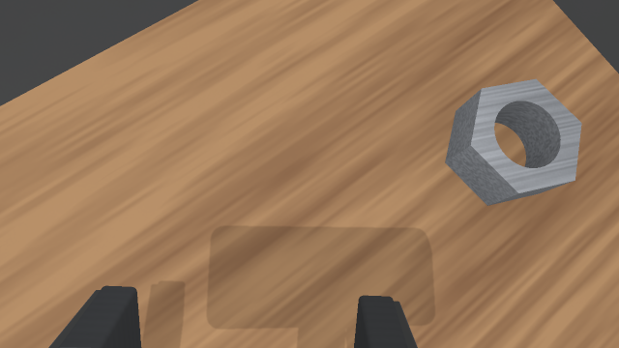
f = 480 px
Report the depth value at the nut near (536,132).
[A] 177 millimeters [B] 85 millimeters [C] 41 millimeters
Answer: [A]
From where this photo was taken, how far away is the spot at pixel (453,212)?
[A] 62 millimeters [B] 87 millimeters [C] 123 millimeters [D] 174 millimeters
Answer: [D]
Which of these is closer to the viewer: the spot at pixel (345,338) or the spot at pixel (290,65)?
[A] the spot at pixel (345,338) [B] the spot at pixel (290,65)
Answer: [A]
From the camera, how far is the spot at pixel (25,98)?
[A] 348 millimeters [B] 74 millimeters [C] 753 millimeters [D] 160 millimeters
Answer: [D]
